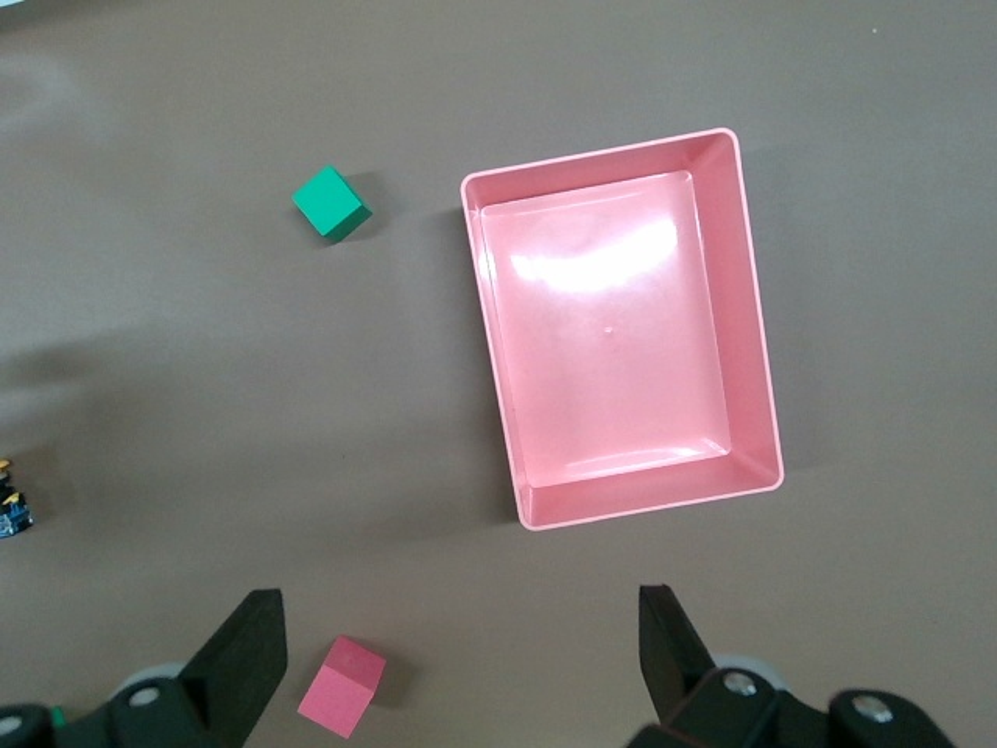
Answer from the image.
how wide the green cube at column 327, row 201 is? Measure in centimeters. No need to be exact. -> Probably around 6cm.
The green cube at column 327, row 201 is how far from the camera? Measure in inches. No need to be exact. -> I'd say 22in.
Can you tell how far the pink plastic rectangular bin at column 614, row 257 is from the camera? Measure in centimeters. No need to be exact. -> Approximately 61cm.
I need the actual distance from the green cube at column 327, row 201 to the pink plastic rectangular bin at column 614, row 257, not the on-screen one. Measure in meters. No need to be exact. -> 0.29m
